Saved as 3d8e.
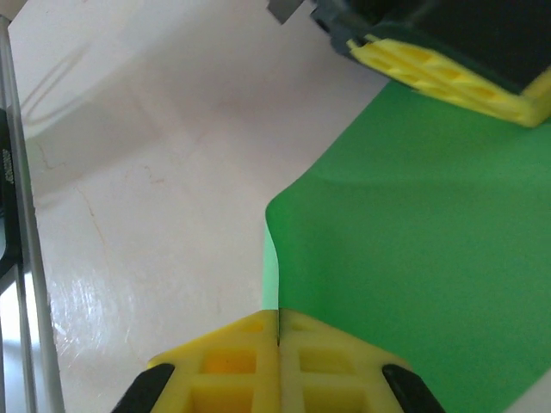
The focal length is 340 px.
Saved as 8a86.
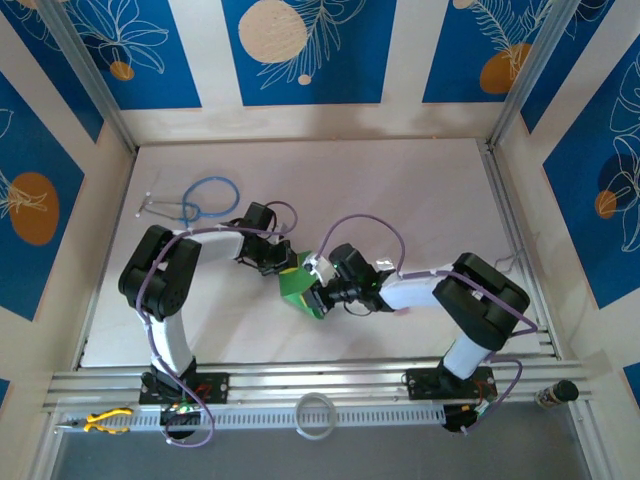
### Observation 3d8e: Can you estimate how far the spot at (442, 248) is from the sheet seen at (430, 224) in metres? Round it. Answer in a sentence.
The sheet seen at (430, 224) and the spot at (442, 248) are 0.01 m apart.

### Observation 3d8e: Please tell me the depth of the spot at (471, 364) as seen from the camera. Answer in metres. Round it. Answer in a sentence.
The distance from the camera to the spot at (471, 364) comes out to 0.10 m.

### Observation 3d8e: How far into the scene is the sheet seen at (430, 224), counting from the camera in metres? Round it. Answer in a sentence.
The photo places the sheet seen at (430, 224) at a depth of 0.11 m.

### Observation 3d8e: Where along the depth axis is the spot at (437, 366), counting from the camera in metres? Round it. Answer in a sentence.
The spot at (437, 366) appears at a camera distance of 0.10 m.

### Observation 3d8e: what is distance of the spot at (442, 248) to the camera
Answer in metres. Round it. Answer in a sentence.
The spot at (442, 248) has a depth from the camera of 0.11 m.

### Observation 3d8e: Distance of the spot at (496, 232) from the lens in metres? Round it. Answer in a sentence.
The distance between the lens and the spot at (496, 232) is 0.10 m.

